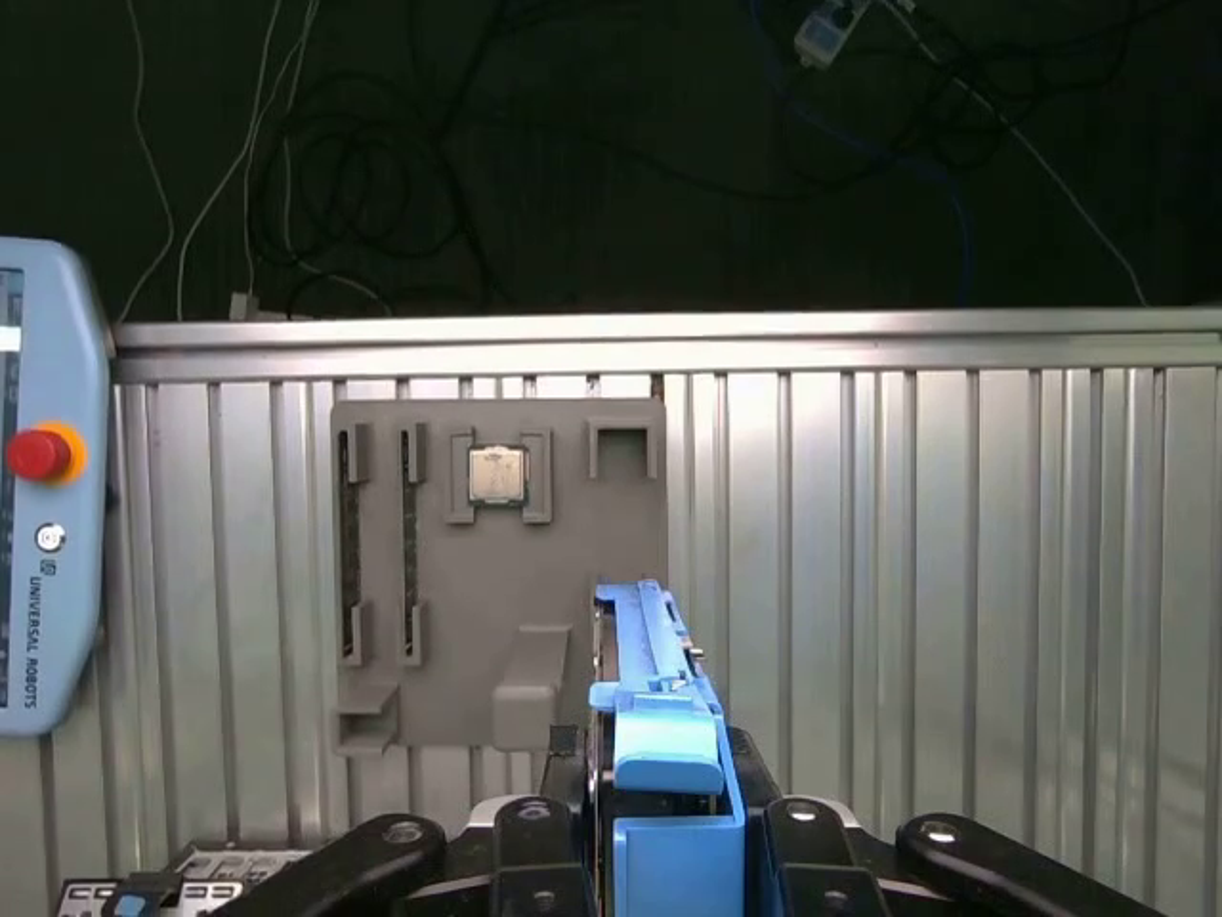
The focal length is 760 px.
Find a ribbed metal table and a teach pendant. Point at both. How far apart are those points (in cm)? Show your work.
Ribbed metal table: pixel (955, 574), depth ≈ 48.1 cm
Teach pendant: pixel (39, 574), depth ≈ 44.1 cm
Gap in the image plane ≈ 55.9 cm
Depth gap = 48.1 − 44.1 = 4.0 cm
Distance = √(gap in the image plane² + depth gap²) = √(55.9² + 4.0²) = 56.0 cm
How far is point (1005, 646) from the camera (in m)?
0.483
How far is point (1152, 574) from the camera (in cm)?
48.2
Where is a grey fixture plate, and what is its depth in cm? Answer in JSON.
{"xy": [411, 631], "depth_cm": 45.5}
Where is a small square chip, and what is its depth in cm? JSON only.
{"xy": [499, 474], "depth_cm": 45.6}
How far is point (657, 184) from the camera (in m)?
1.295
